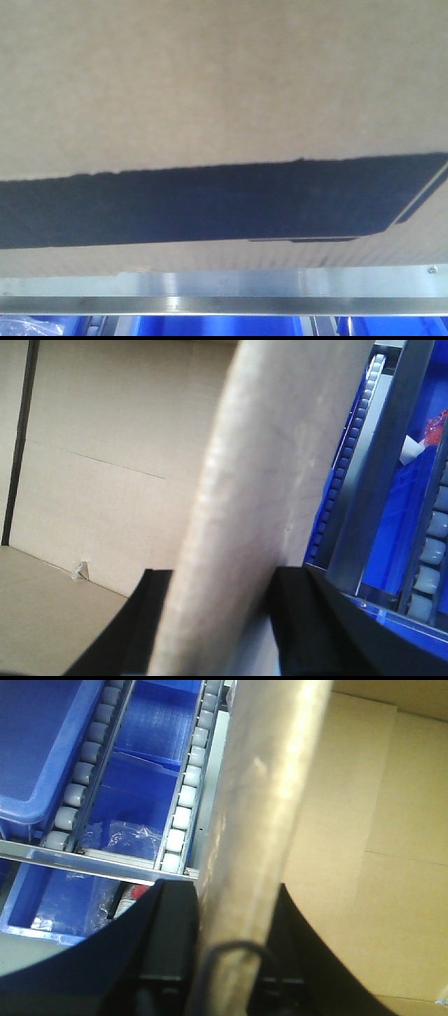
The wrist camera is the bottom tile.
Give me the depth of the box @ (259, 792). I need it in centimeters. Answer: roughly 7.2 cm
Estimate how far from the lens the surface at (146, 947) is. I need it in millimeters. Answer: roughly 80 mm
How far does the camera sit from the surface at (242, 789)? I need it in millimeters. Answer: roughly 77 mm
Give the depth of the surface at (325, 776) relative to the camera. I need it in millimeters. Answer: roughly 321 mm
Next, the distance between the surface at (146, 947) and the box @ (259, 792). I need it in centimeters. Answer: roughly 4.3 cm
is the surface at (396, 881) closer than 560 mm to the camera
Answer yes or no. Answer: yes
